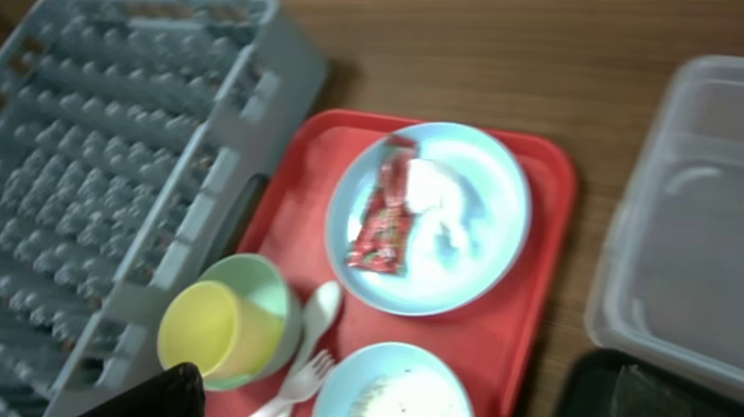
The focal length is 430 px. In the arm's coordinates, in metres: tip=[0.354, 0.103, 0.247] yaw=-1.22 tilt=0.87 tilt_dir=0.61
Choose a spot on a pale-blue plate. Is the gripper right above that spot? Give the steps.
Pale-blue plate: pixel (448, 276)
Spot straight below the gripper: (506, 403)
Error right in the picture ≈ -0.042 m
Error up in the picture ≈ 0.101 m
Picture right, in the arm's axes = (cos(yaw), sin(yaw)) = (cos(-1.22), sin(-1.22)) = (0.344, -0.939)
Picture up, in the arm's axes = (-sin(yaw), cos(yaw)) = (0.939, 0.344)
Move = error right × picture right + error up × picture up = -0.042 × (0.344, -0.939) + 0.101 × (0.939, 0.344) = (0.080, 0.074) m
Goal = tip + move = (0.354, 0.103) + (0.080, 0.074) = (0.434, 0.177) m
Length of the move = √(0.080² + 0.074²) = 0.109 m
Lined up (within 0.02 m)? 0.109 ≥ 0.02, so no
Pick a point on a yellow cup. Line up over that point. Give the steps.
Yellow cup: pixel (220, 333)
Spot straight below the gripper: (506, 403)
Error right in the picture ≈ -0.234 m
Error up in the picture ≈ 0.054 m
Picture right, in the arm's axes = (cos(yaw), sin(yaw)) = (cos(-1.22), sin(-1.22)) = (0.344, -0.939)
Picture up, in the arm's axes = (-sin(yaw), cos(yaw)) = (0.939, 0.344)
Move = error right × picture right + error up × picture up = -0.234 × (0.344, -0.939) + 0.054 × (0.939, 0.344) = (-0.030, 0.238) m
Goal = tip + move = (0.354, 0.103) + (-0.030, 0.238) = (0.324, 0.341) m
Length of the move = √((-0.030)² + 0.238²) = 0.240 m
Lined up to begin with (within 0.02 m)? 0.240 ≥ 0.02, so no
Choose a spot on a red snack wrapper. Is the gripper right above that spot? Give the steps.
Red snack wrapper: pixel (378, 247)
Spot straight below the gripper: (506, 403)
Error right in the picture ≈ -0.105 m
Error up in the picture ≈ 0.132 m
Picture right, in the arm's axes = (cos(yaw), sin(yaw)) = (cos(-1.22), sin(-1.22)) = (0.344, -0.939)
Picture up, in the arm's axes = (-sin(yaw), cos(yaw)) = (0.939, 0.344)
Move = error right × picture right + error up × picture up = -0.105 × (0.344, -0.939) + 0.132 × (0.939, 0.344) = (0.088, 0.144) m
Goal = tip + move = (0.354, 0.103) + (0.088, 0.144) = (0.442, 0.247) m
Length of the move = √(0.088² + 0.144²) = 0.169 m
Lined up (within 0.02 m)? 0.169 ≥ 0.02, so no
